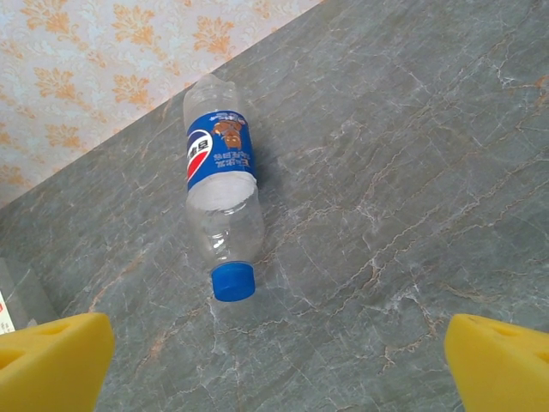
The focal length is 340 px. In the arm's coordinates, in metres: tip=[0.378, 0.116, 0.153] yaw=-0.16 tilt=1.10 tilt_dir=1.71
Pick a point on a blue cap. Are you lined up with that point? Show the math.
Blue cap: at (233, 281)
Going straight down, the gripper lands at: (394, 372)
Error right in the image ≈ -0.088 m
Error up in the image ≈ 0.058 m
Image right, in the arm's axes = (cos(yaw), sin(yaw)) = (cos(-0.16), sin(-0.16)) = (0.987, -0.159)
Image up, in the arm's axes = (-sin(yaw), cos(yaw)) = (0.159, 0.987)
Move = error right × image right + error up × image up = -0.088 × (0.987, -0.159) + 0.058 × (0.159, 0.987) = (-0.078, 0.071) m
Target = tip + move = (0.378, 0.116) + (-0.078, 0.071) = (0.300, 0.187) m
Distance to move = √((-0.078)² + 0.071²) = 0.105 m
Lined up (within 0.02 m)? 0.105 ≥ 0.02, so no
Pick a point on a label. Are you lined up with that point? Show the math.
Label: at (220, 142)
Going straight down, the gripper lands at: (394, 372)
Error right in the image ≈ -0.101 m
Error up in the image ≈ 0.177 m
Image right, in the arm's axes = (cos(yaw), sin(yaw)) = (cos(-0.16), sin(-0.16)) = (0.987, -0.159)
Image up, in the arm's axes = (-sin(yaw), cos(yaw)) = (0.159, 0.987)
Move = error right × image right + error up × image up = -0.101 × (0.987, -0.159) + 0.177 × (0.159, 0.987) = (-0.072, 0.191) m
Target = tip + move = (0.378, 0.116) + (-0.072, 0.191) = (0.306, 0.307) m
Distance to move = √((-0.072)² + 0.191²) = 0.204 m
Lined up (within 0.02 m)? 0.204 ≥ 0.02, so no
